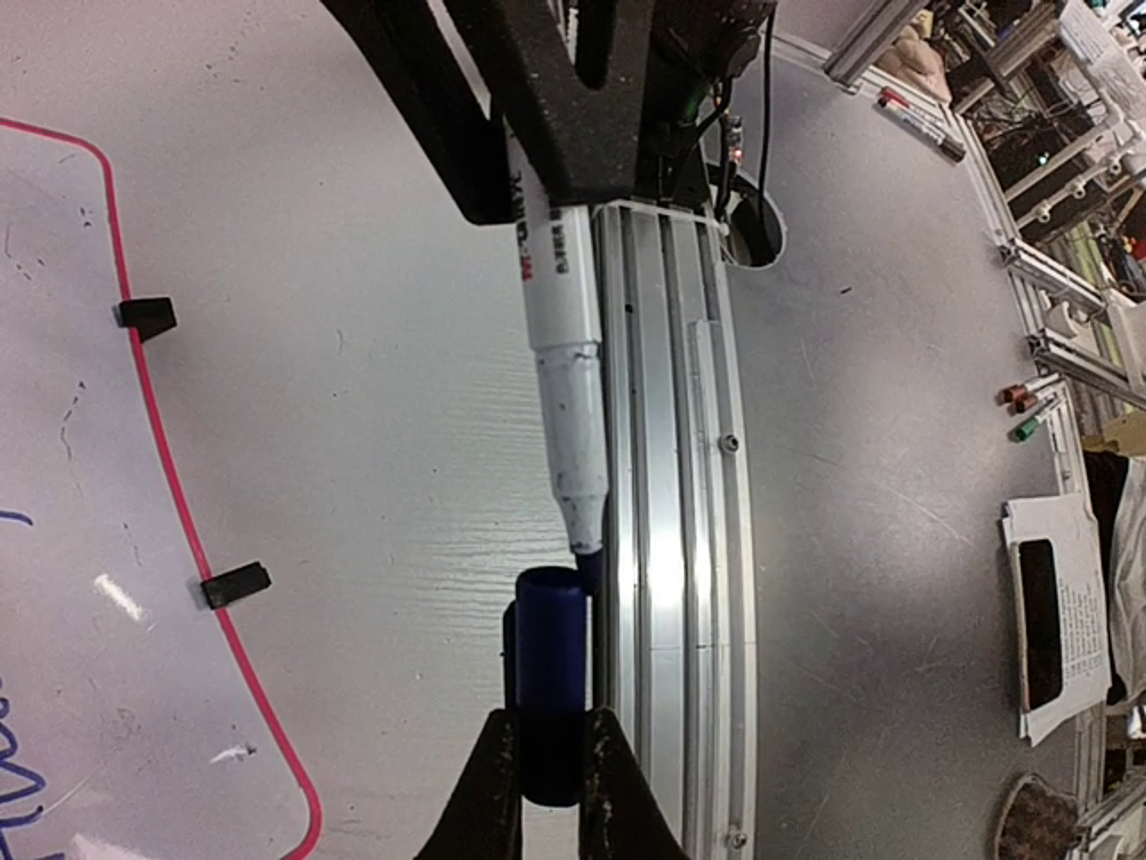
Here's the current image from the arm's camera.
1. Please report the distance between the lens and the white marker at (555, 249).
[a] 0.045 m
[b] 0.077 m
b
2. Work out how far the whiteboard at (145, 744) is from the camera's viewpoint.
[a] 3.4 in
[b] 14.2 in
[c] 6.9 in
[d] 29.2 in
c
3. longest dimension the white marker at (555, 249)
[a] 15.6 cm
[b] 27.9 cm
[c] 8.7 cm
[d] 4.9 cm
d
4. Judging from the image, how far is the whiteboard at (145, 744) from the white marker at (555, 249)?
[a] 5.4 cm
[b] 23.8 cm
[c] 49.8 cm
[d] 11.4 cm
b
